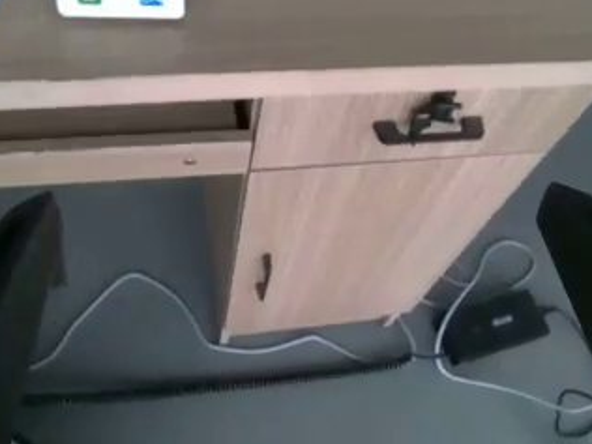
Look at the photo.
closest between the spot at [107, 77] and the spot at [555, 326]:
The spot at [107, 77].
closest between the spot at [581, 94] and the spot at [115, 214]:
The spot at [581, 94].
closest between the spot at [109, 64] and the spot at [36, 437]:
The spot at [109, 64].
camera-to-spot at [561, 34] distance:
21.5 inches.
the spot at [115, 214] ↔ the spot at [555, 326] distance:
35.4 inches.
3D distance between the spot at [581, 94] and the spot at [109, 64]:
17.0 inches.
